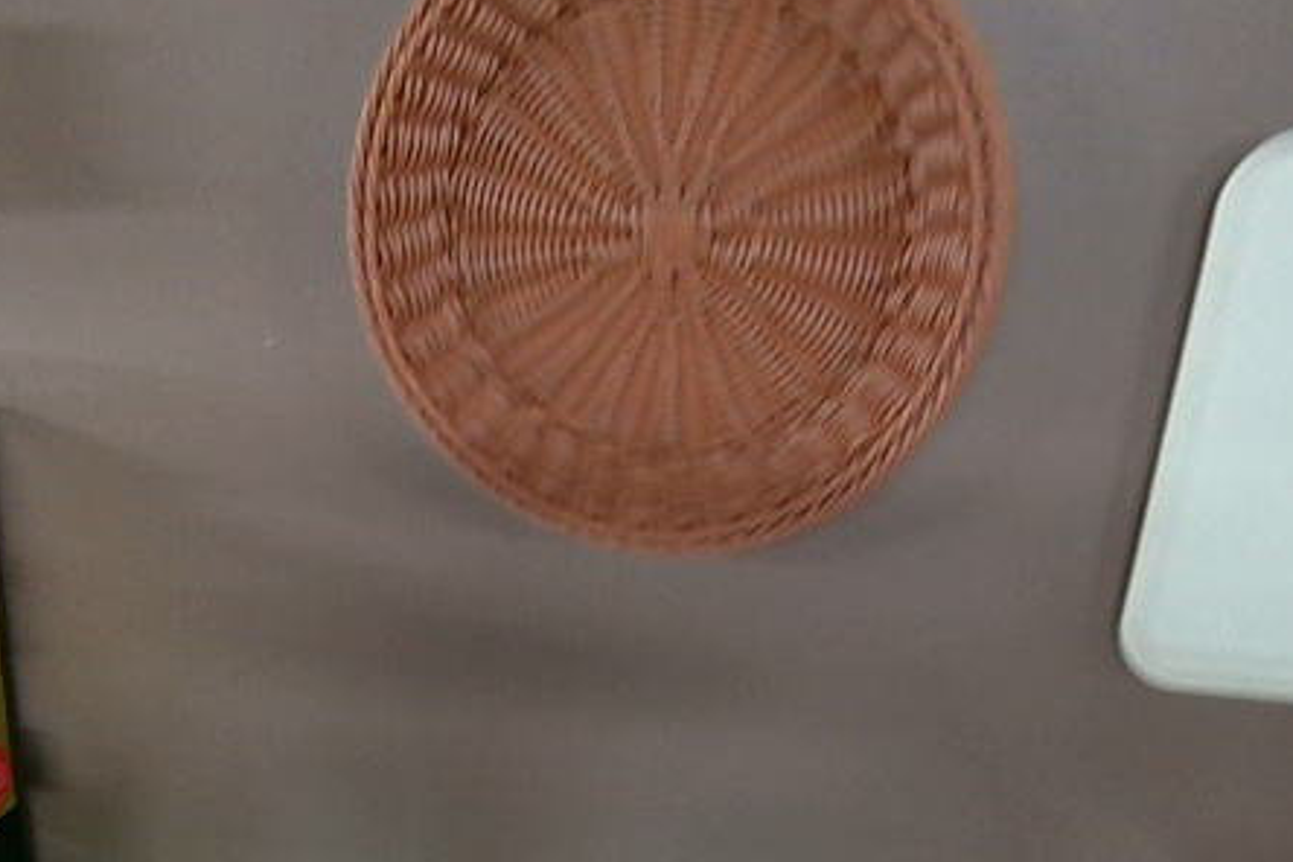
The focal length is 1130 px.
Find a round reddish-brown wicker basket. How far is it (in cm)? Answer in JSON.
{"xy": [682, 182], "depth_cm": 53.0}
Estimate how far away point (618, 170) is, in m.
0.532
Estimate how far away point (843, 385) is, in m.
0.547
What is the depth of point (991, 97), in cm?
45.7
